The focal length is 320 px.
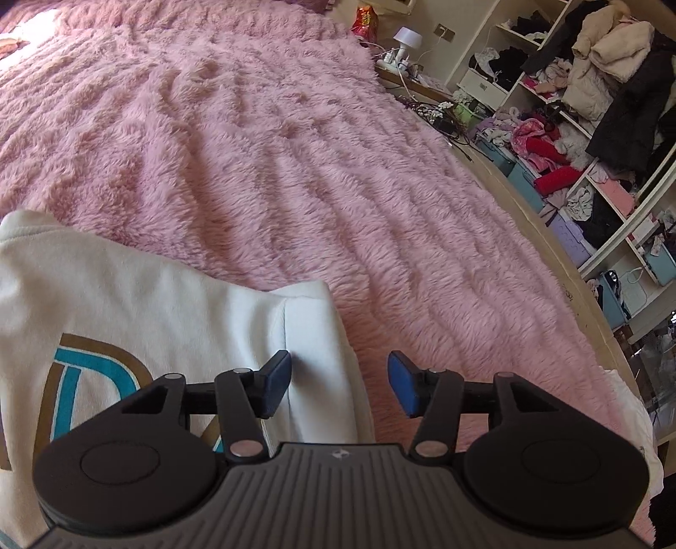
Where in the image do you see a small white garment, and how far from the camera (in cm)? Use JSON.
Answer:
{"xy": [126, 313], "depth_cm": 15.4}

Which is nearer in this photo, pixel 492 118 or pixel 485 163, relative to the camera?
pixel 485 163

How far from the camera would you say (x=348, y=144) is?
42.2 cm

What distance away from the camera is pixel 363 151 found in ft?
1.385

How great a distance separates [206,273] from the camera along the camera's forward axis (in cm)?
20.3

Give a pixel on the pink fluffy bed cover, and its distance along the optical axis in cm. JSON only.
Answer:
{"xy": [295, 161], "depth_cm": 34.2}

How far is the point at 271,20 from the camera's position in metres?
0.868

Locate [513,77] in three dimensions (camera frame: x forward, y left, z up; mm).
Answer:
(1629, -1239, 1450)

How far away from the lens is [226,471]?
0.182 feet

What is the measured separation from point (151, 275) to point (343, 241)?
16.2cm

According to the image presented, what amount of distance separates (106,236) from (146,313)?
8.0 centimetres

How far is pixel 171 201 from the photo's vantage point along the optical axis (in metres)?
0.224

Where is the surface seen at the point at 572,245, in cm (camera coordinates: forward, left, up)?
(135.9, -126.1, 20.1)

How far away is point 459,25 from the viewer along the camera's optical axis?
5.228ft

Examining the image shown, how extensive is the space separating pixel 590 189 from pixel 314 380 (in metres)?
1.952

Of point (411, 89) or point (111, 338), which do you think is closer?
point (111, 338)

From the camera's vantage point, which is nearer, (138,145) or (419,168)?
(138,145)

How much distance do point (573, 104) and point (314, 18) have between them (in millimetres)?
1460

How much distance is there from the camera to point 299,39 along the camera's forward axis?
34.80 inches
